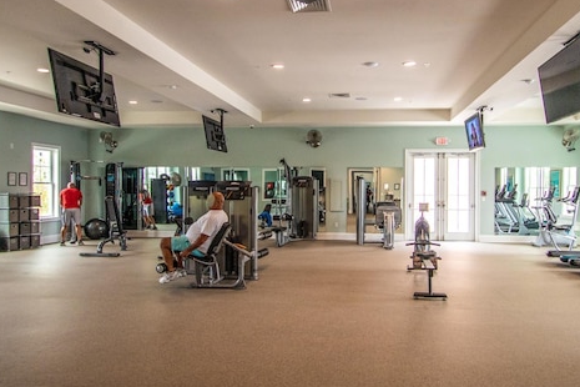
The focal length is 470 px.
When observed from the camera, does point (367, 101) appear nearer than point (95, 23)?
No

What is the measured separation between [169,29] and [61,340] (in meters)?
3.64

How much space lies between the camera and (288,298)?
218 inches

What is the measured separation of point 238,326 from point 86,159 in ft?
33.4

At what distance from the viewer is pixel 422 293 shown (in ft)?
18.3

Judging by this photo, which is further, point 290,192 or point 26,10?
point 290,192

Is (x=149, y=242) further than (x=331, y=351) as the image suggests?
Yes

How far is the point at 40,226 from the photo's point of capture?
11.1 m

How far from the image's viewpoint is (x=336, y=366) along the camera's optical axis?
3416 millimetres

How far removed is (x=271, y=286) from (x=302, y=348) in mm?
2471

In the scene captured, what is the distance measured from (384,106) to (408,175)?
213cm

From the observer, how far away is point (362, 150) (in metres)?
12.1

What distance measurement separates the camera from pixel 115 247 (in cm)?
1068

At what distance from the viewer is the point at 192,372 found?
10.9 ft

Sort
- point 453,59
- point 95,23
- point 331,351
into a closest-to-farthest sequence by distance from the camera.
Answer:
point 331,351 < point 95,23 < point 453,59

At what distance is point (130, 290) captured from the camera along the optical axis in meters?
6.10

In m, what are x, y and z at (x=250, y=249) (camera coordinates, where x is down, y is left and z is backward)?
(0.80, 0.57, -6.73)

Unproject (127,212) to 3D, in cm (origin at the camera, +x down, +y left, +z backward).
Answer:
(54, 445, -1297)

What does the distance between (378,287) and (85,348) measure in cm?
364

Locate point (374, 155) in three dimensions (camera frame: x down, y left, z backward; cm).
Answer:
(-99, -221, -1206)

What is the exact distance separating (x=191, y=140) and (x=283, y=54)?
6717 mm

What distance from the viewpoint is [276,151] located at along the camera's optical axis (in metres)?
12.4

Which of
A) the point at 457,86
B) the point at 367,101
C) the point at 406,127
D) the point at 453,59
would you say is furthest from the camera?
the point at 406,127
